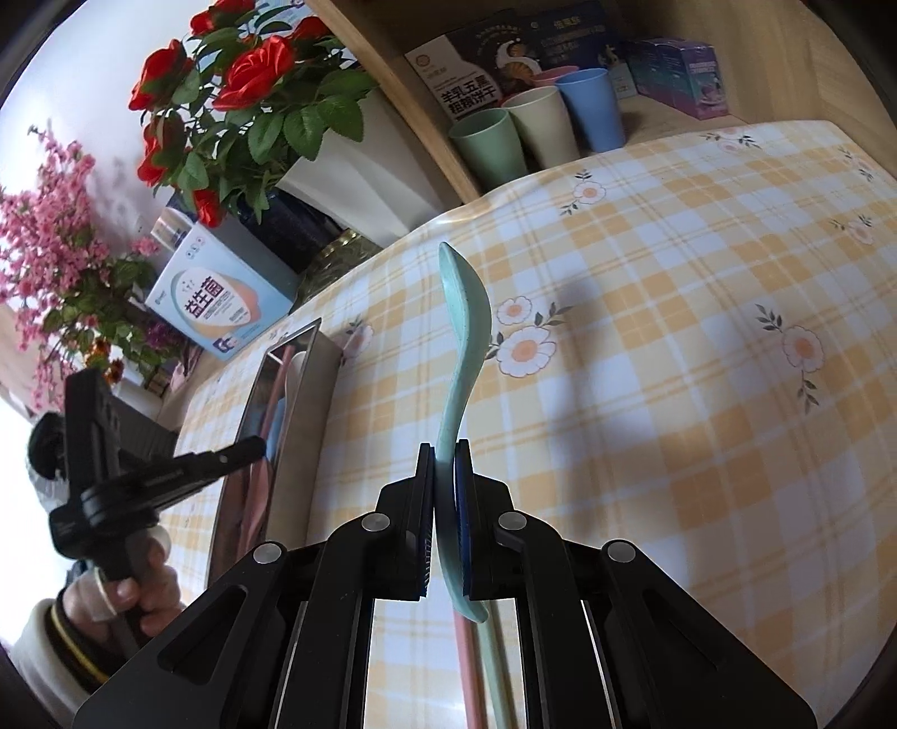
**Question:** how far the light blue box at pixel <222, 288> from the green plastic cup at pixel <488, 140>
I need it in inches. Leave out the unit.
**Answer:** 19.3

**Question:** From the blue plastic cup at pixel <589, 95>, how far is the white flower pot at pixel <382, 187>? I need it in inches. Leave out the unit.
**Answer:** 10.4

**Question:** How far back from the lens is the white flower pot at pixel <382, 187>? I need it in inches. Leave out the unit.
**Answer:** 12.8

